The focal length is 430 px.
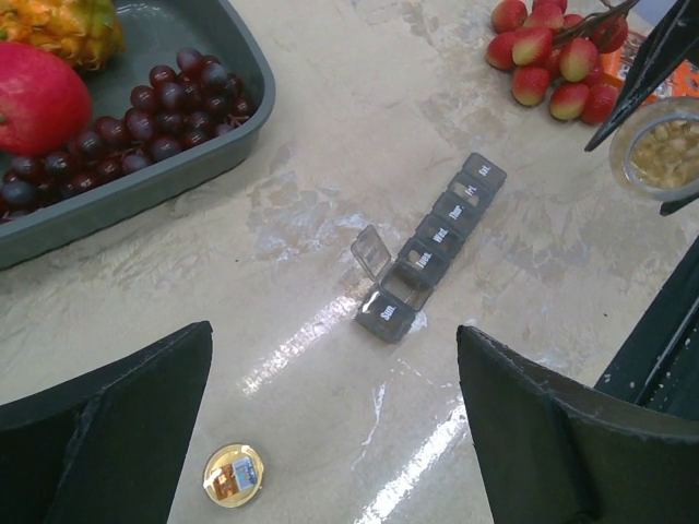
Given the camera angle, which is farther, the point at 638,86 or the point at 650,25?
the point at 650,25

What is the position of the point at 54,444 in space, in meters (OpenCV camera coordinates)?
(-0.050, 0.030, 0.070)

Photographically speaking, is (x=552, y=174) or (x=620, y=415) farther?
(x=552, y=174)

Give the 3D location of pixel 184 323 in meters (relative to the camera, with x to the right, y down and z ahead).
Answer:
(-0.127, 0.043, 0.313)

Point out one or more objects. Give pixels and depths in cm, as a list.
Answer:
- containers (435,242): 35.0 cm
- gold cap (233,475): 26.7 cm

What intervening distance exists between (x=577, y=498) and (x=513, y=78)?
1.547ft

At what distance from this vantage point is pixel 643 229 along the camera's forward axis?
1.397 ft

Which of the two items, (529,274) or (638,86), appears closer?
(638,86)

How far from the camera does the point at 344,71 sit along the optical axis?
440 millimetres

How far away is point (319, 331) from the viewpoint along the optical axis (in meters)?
0.328

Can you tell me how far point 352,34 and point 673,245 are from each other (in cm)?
40.1

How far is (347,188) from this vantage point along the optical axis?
384 mm

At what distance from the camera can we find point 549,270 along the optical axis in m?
0.387

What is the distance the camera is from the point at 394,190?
1.285 feet

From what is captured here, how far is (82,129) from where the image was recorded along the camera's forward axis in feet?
1.060

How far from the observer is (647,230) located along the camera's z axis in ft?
1.398

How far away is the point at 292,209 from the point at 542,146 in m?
0.274

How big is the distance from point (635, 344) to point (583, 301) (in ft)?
0.193
